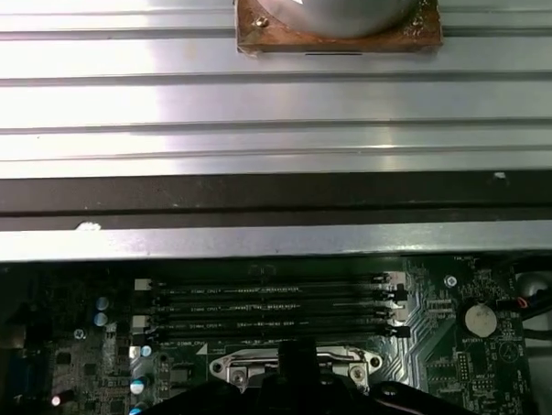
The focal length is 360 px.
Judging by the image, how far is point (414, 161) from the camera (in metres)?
0.269

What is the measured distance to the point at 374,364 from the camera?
218mm

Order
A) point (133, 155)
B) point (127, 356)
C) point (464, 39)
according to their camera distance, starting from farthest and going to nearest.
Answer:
point (464, 39), point (133, 155), point (127, 356)

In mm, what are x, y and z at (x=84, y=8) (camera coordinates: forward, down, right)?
(286, -157, -151)

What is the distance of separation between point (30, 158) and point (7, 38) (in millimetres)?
103

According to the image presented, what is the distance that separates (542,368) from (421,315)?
0.309 feet

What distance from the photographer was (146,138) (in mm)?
265

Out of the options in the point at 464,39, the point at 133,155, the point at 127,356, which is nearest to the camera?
the point at 127,356

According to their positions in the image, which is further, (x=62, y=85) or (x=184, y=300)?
(x=62, y=85)

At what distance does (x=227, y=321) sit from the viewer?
219 mm

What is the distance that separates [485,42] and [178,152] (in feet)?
0.842

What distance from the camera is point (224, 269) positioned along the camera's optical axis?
8.88 inches

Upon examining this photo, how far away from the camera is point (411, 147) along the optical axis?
271 millimetres

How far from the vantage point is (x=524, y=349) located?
0.223m

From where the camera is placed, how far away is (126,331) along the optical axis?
217 mm

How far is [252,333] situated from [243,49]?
0.204 metres

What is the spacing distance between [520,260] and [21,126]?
14.23 inches

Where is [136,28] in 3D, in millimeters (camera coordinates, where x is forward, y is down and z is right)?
(283, -139, -109)

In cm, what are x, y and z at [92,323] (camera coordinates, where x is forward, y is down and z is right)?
(21.7, 7.1, -11.2)

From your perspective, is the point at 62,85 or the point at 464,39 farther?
the point at 464,39

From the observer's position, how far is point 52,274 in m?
0.223

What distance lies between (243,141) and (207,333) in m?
0.136

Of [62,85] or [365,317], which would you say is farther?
[62,85]
